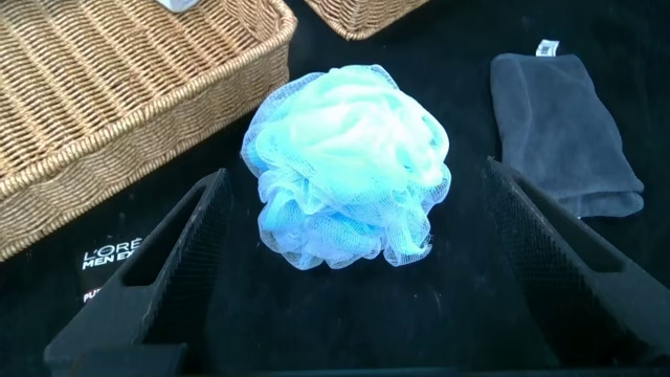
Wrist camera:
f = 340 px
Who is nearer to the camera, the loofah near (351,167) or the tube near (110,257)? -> the loofah
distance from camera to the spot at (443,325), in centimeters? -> 26 cm
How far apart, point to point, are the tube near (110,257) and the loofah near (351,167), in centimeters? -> 18 cm
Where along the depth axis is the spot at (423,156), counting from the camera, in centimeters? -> 20 cm
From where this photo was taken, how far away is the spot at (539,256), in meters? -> 0.09 m
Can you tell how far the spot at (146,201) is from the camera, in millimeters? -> 262 mm
